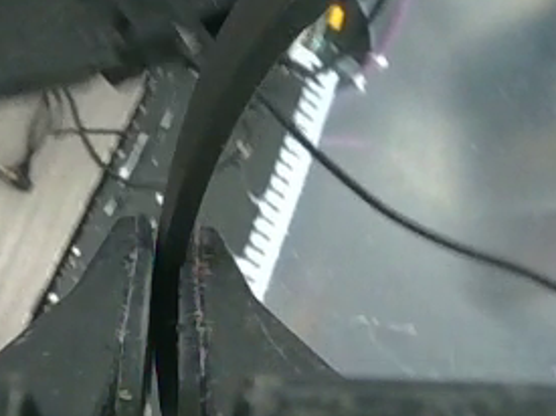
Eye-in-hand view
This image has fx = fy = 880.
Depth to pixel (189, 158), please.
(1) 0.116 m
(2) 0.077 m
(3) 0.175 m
1

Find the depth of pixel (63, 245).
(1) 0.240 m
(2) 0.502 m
2

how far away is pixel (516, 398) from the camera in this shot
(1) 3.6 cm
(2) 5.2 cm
1

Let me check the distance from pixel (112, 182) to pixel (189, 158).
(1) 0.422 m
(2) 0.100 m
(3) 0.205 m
1

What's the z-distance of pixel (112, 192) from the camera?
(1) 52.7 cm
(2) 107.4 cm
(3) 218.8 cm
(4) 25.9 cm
1

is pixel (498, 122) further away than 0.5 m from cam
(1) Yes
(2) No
1

